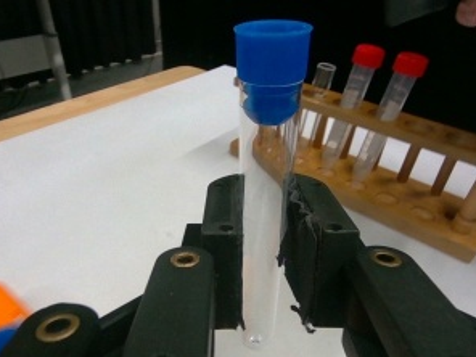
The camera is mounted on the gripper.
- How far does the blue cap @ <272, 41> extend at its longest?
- 1.9 centimeters
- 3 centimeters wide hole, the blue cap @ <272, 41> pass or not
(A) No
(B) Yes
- B
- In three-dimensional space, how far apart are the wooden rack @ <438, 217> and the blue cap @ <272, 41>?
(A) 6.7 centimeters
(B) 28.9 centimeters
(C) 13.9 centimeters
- B
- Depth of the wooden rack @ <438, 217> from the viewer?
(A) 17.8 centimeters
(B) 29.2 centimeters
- B
